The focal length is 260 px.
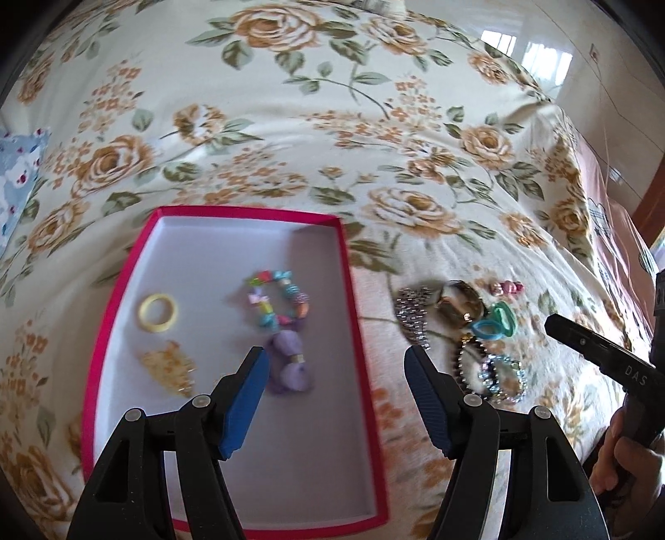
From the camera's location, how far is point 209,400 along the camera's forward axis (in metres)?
0.075

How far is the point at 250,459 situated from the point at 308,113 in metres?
0.526

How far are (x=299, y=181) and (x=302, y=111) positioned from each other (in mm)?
187

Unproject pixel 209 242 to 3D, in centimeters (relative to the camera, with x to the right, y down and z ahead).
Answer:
(-13.4, -4.4, 24.5)

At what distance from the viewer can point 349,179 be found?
1.215ft

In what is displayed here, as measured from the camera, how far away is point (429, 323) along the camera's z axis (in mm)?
247

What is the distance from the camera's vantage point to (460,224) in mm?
358

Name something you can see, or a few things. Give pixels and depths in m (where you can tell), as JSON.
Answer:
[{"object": "yellow ring", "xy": [158, 312]}, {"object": "red-rimmed box", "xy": [349, 299], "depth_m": 0.222}, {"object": "purple hair tie", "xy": [288, 368]}, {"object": "pastel bead bracelet", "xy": [277, 298]}, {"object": "flowered bedspread", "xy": [291, 125], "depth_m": 0.419}]

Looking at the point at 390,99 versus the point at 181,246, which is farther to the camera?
the point at 390,99

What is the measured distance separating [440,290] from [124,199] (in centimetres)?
46.7

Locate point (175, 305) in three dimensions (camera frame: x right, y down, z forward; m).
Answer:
(-0.140, 0.019, 0.191)

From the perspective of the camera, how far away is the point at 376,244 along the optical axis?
303mm

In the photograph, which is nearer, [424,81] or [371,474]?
[371,474]

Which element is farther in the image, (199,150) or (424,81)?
(424,81)

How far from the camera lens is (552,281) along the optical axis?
0.325 meters

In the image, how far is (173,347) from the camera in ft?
0.502

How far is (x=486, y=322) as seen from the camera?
24.4 cm

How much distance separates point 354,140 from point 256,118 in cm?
19.6
